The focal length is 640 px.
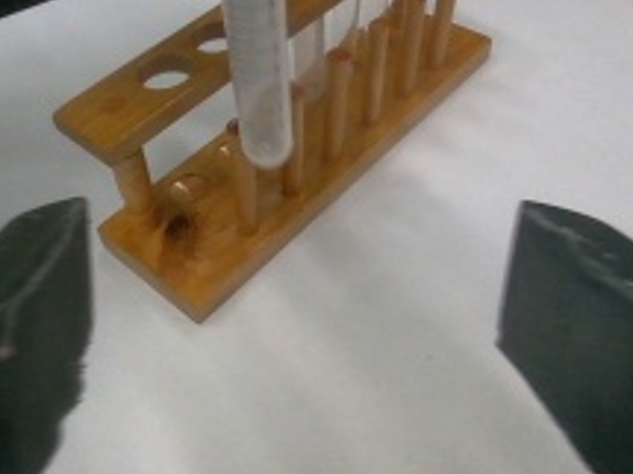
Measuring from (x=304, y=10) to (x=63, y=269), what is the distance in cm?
21.9

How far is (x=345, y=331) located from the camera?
0.270 m

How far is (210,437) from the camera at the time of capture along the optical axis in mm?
240

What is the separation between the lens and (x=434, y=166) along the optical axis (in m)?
0.332

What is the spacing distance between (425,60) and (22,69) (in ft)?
0.836

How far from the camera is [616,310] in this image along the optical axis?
8.0 centimetres

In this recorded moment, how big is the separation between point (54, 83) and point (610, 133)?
1.049 ft

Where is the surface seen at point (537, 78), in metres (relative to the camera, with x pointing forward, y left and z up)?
(0.377, -0.124, 0.091)

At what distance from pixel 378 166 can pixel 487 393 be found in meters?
0.128

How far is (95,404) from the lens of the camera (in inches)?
9.72

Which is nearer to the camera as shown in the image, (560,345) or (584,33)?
(560,345)

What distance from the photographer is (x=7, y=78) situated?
1.277ft

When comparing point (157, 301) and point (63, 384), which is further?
point (157, 301)

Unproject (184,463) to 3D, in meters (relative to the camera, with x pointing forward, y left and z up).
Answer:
(0.233, 0.049, -0.083)

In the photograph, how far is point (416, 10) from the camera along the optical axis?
0.306 m

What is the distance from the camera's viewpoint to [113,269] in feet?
0.950

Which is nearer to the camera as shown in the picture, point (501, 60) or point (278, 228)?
point (278, 228)

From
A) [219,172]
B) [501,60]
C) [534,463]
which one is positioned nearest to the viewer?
[534,463]

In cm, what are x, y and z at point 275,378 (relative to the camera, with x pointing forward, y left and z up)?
(25.6, 1.7, -5.6)

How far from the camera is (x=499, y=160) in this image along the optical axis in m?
0.334

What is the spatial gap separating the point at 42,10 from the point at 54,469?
347 mm

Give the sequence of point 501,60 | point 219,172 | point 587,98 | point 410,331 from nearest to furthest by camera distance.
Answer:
point 410,331, point 219,172, point 587,98, point 501,60
